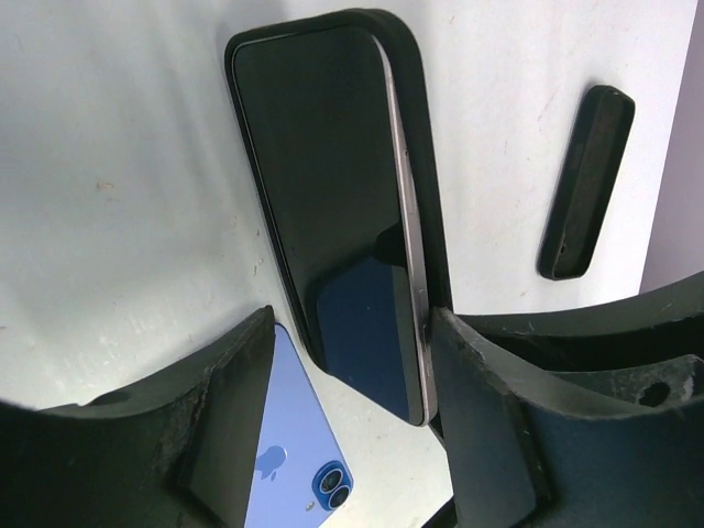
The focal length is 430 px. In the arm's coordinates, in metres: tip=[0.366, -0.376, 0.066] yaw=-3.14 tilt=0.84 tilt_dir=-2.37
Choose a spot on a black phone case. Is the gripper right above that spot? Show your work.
Black phone case: pixel (385, 26)
Where the gripper would land: (274, 275)
Error right in the image ≈ -0.002 m
Error up in the image ≈ 0.087 m
Image right, in the arm's axes = (cos(yaw), sin(yaw)) = (cos(-3.14), sin(-3.14)) = (-1.000, -0.002)
Image up, in the arm's axes = (-sin(yaw), cos(yaw)) = (0.002, -1.000)
Move = error right × image right + error up × image up = -0.002 × (-1.000, -0.002) + 0.087 × (0.002, -1.000) = (0.002, -0.087) m
Target = tip + move = (0.366, -0.376) + (0.002, -0.087) = (0.368, -0.463) m
Distance to move = √(0.002² + (-0.087)²) = 0.087 m
Lined up (within 0.02 m)? 0.087 ≥ 0.02, so no
